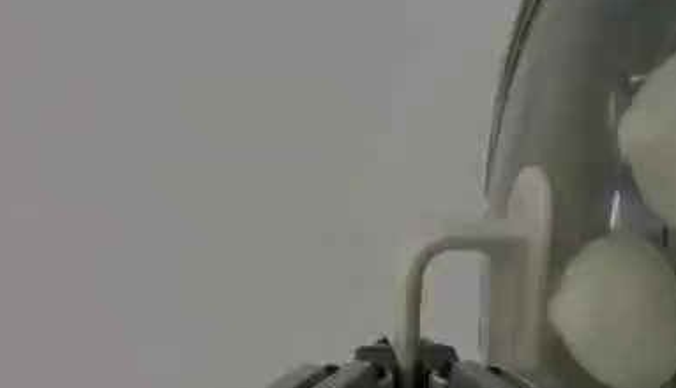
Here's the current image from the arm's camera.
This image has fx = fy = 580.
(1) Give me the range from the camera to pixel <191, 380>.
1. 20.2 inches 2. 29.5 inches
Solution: 1
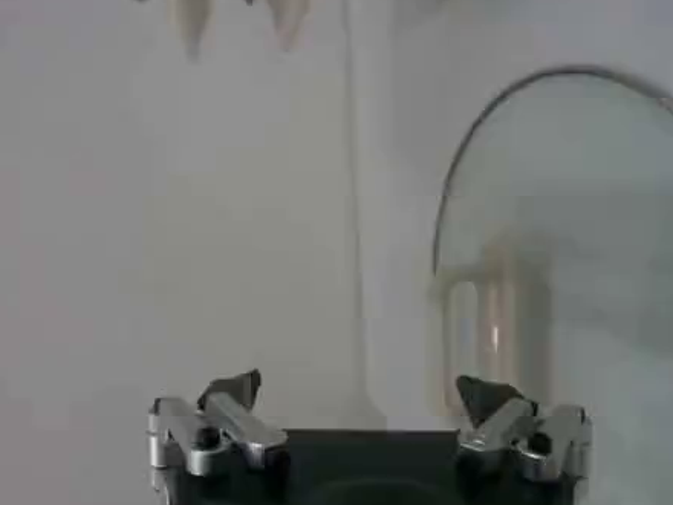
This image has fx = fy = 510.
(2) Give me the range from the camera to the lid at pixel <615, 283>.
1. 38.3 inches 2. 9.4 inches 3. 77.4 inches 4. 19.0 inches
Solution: 2
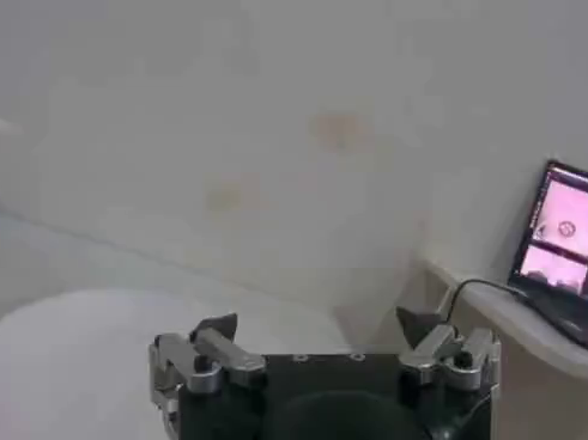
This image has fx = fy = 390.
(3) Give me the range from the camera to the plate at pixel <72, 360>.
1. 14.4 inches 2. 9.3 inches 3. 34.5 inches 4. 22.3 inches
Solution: 1
